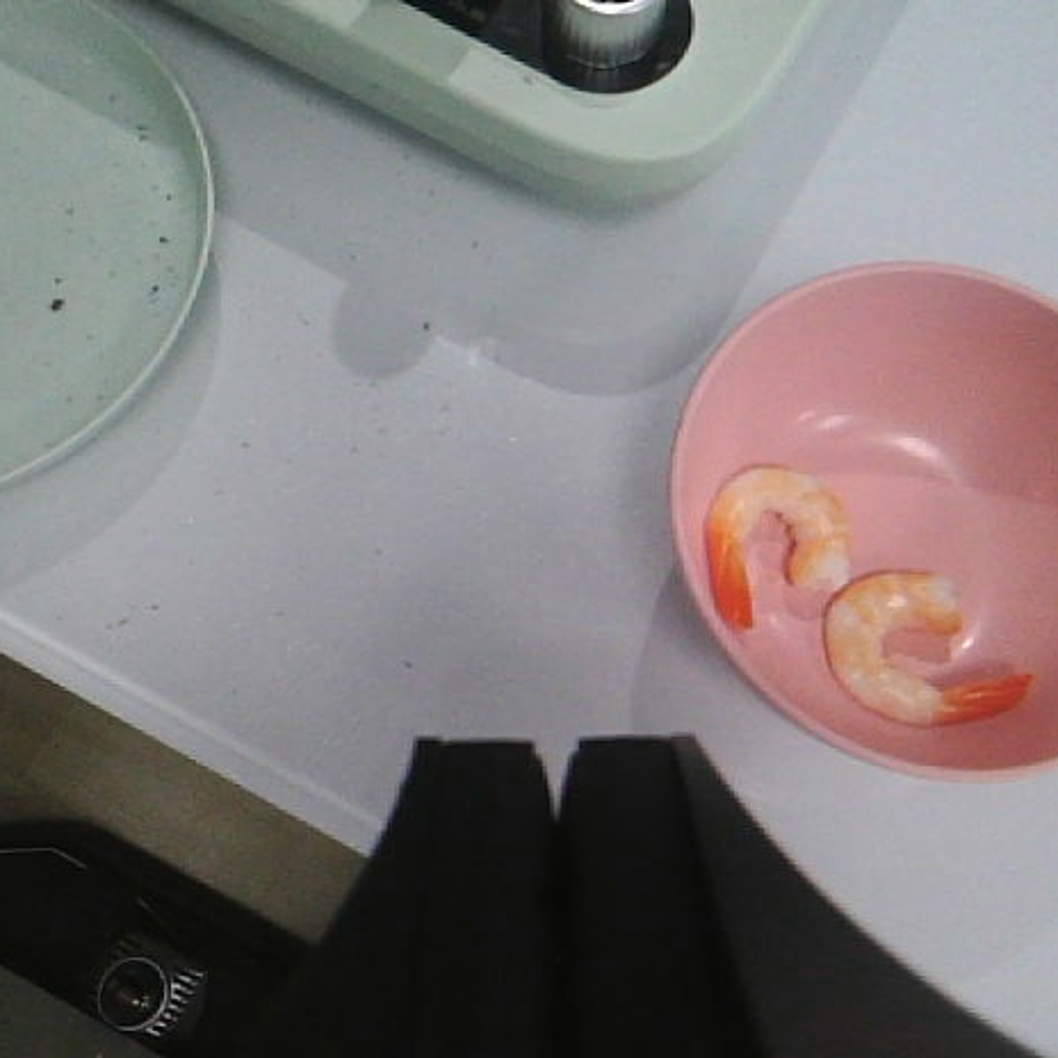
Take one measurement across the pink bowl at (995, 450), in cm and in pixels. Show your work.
Physical span ≈ 12.6 cm
Edge pixels: (830, 739), (1050, 300)
Span in pixels = sqrt((1050 - 830)^2 + (739 - 300)^2) = 491 px
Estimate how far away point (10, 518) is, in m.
0.319
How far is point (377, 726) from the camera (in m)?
0.307
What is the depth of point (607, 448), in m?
0.337
